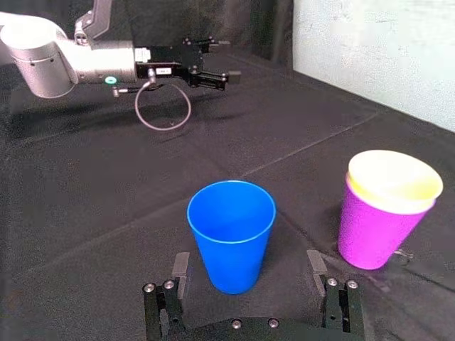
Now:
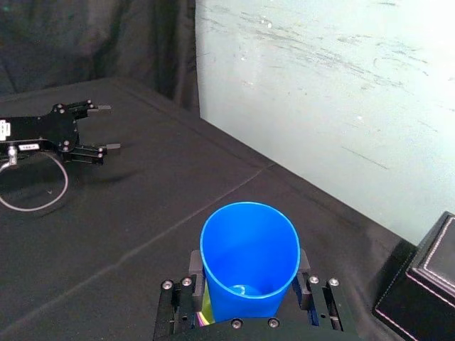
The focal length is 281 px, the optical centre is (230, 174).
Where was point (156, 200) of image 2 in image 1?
[267, 134]
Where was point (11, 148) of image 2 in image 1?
[150, 70]
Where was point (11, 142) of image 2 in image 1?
[150, 64]
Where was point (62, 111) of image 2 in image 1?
[189, 43]
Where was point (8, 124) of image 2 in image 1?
[149, 51]
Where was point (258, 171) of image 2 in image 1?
[371, 115]
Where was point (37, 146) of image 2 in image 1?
[170, 71]
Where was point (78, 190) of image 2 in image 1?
[197, 122]
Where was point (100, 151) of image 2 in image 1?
[223, 76]
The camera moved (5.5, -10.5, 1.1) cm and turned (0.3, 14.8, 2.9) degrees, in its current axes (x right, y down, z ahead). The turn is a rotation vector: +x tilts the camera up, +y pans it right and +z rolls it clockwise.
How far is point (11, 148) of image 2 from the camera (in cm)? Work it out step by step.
In image 1: (150, 70)
Lens distortion: small
Without the rotation = (150, 70) rotated by (-0.3, -14.8, -2.9) degrees = (57, 66)
Disparity in y = 66 - 148 = -82 px
Pixels from centre = 66 - 174 = -108 px
Depth = (focal length * move down - pixels from centre * move ahead) / disparity = (281 * (-10.5) - (-108) * 1.1) / (-82) = (-2950.5 - (-118.8)) / (-82) = -2831.7 / (-82) = 34.5 cm
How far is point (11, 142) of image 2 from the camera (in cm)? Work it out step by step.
In image 1: (150, 64)
Lens distortion: small
Without the rotation = (150, 64) rotated by (-0.3, -14.8, -2.9) degrees = (57, 59)
Disparity in y = 59 - 142 = -83 px
Pixels from centre = 59 - 174 = -115 px
Depth = (focal length * move down - pixels from centre * move ahead) / disparity = (281 * (-10.5) - (-115) * 1.1) / (-83) = (-2950.5 - (-126.5)) / (-83) = -2824 / (-83) = 34.0 cm
